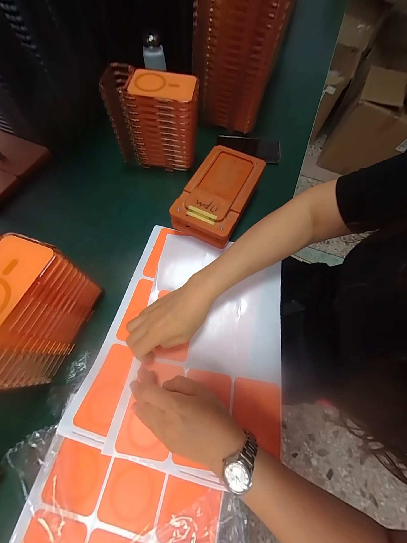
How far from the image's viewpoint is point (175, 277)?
0.367 meters

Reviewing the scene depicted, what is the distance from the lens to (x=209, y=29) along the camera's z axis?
36.7 centimetres

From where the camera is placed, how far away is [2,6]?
32.3cm

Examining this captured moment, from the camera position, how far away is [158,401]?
0.767ft

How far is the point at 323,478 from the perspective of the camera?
0.837 m

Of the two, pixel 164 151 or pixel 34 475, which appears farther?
pixel 164 151

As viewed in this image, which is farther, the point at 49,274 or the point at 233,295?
the point at 233,295

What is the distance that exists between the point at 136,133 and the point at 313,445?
132.9cm

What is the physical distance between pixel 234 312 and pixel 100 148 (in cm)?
59.5

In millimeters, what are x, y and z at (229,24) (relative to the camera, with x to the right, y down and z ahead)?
(47, -437, 344)

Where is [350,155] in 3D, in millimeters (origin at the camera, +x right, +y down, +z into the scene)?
(1027, -807, 1350)

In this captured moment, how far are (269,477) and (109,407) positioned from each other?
0.219 m

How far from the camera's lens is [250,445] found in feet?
0.744

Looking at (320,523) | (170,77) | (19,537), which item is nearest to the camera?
(320,523)

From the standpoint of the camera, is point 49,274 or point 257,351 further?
point 257,351

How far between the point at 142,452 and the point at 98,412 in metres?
0.080

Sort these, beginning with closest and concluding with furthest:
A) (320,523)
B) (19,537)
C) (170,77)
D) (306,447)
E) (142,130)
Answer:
(320,523), (19,537), (170,77), (142,130), (306,447)

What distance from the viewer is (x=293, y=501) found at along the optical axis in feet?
0.673

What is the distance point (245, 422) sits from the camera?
28.0 centimetres

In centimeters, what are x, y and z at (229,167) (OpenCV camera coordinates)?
(5.2, -20.5, 38.2)

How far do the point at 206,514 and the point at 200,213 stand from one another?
404 mm

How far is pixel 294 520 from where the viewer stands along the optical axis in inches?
7.68

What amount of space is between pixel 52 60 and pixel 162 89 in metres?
0.389
